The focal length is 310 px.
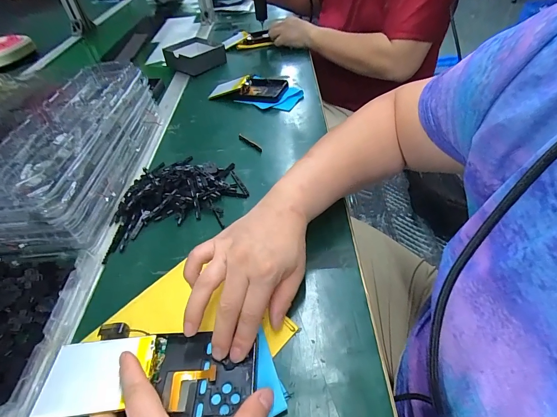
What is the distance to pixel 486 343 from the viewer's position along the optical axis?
0.214 meters

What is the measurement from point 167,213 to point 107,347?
0.609 ft

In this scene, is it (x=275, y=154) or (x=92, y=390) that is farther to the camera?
(x=275, y=154)

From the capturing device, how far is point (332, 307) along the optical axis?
31.3 centimetres

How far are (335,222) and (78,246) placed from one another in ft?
1.025

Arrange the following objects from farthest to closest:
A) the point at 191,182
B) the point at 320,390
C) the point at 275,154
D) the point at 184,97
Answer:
the point at 184,97 → the point at 275,154 → the point at 191,182 → the point at 320,390

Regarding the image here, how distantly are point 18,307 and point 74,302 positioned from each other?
0.169 ft

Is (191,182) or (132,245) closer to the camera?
(132,245)

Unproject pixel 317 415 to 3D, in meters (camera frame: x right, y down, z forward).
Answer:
(0.032, 0.168, 0.252)

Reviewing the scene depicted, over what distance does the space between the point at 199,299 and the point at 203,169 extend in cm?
24.4

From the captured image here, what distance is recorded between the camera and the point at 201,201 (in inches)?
16.81

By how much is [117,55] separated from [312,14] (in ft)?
2.397

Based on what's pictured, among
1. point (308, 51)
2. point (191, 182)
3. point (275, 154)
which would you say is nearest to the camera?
point (191, 182)

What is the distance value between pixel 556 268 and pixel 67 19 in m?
1.432

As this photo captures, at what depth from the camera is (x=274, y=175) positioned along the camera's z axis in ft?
1.534

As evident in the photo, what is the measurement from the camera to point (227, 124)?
0.590 metres

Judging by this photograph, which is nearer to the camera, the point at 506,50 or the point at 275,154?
the point at 506,50

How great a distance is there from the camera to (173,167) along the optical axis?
491 mm

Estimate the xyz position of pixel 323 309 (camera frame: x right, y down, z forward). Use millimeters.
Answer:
(45, 101, 312)

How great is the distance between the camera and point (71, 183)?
35.2 centimetres

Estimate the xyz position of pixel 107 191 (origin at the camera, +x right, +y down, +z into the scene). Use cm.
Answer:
(-23.0, -2.3, 41.6)

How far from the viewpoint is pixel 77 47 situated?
44.04 inches

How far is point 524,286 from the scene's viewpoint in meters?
0.193
